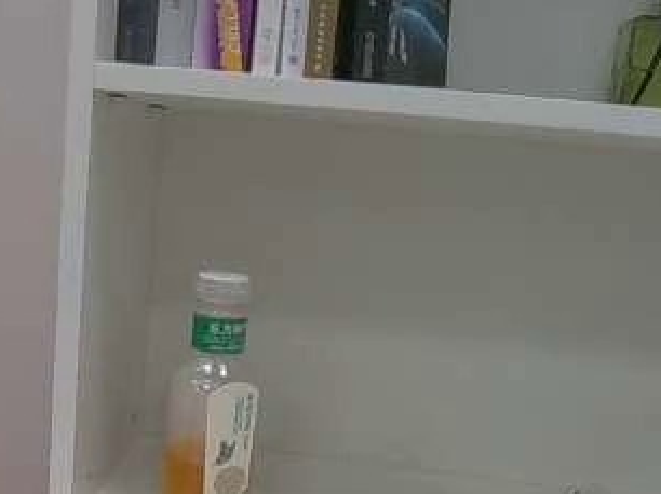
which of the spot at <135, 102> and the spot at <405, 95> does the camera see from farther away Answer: The spot at <135, 102>
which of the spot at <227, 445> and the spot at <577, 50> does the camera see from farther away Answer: The spot at <577, 50>
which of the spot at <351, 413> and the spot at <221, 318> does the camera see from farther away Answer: The spot at <351, 413>
